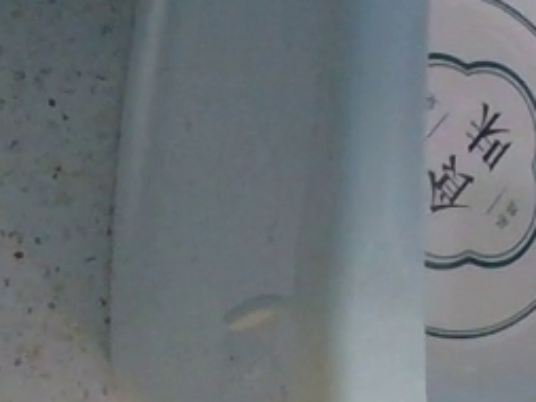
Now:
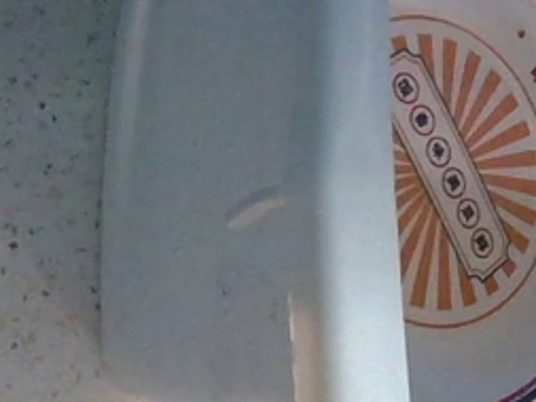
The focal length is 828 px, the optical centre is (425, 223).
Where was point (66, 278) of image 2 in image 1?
[74, 289]
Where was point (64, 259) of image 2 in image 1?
[73, 268]
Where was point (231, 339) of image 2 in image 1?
out of view
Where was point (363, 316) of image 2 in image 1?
out of view
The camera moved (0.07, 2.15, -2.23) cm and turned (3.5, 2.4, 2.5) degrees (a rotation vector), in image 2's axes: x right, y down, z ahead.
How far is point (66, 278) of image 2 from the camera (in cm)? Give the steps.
Same point in image 1: (74, 289)
Lens distortion: small
Corrected for the turn = (74, 289) rotated by (-3.5, -2.4, -2.5) degrees = (34, 358)
Parallax in y = 358 - 278 = 80 px
Pixels from centre = 358 - 223 = 135 px
Depth = (focal length * move down - pixels from centre * move ahead) / parallax = (828 * 2.15 - 135 * (-2.23)) / 80 = (1780.2 - (-301.05)) / 80 = 2081.25 / 80 = 26.0 cm
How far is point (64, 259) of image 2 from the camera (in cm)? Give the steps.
Same point in image 1: (73, 268)
Lens distortion: small
Corrected for the turn = (73, 268) rotated by (-3.5, -2.4, -2.5) degrees = (33, 337)
Parallax in y = 337 - 259 = 78 px
Pixels from centre = 337 - 223 = 114 px
Depth = (focal length * move down - pixels from centre * move ahead) / parallax = (828 * 2.15 - 114 * (-2.23)) / 78 = (1780.2 - (-254.22)) / 78 = 2034.42 / 78 = 26.1 cm
